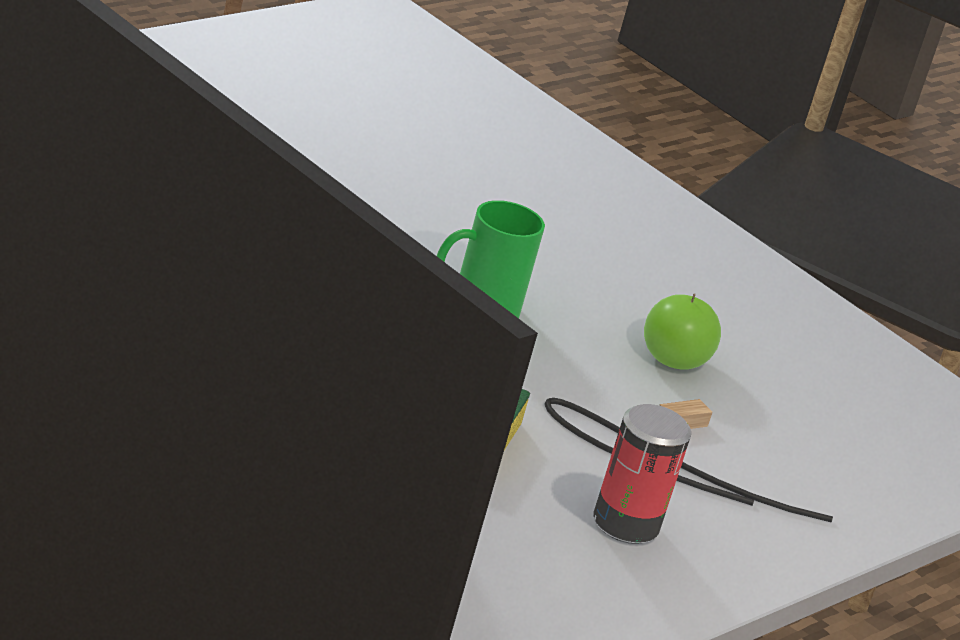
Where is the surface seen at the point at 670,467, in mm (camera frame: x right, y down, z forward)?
(178, 138, 2602)

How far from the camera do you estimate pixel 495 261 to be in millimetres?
2892

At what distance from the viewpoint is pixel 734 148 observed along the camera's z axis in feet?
16.42

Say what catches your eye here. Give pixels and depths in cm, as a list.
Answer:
- can (641, 473): 260.0 cm

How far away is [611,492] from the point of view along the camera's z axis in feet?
8.62

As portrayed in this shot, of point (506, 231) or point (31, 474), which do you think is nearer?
point (31, 474)

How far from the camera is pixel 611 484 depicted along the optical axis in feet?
8.61

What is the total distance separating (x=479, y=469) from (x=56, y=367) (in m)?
0.54

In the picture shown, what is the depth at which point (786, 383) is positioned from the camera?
2974 millimetres

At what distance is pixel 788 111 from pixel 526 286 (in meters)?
2.17

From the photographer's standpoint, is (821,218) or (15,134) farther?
(821,218)

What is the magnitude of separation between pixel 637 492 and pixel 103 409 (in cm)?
51.2

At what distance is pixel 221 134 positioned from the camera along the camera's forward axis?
2.25 meters

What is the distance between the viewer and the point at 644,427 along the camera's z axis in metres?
2.59

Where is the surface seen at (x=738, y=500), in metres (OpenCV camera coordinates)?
(0.256, 0.179, 2.749)

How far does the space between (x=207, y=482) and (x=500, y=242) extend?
0.61 m

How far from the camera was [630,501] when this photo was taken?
2.62 m

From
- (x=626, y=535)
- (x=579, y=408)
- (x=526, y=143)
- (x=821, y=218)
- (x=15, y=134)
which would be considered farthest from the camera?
(x=821, y=218)
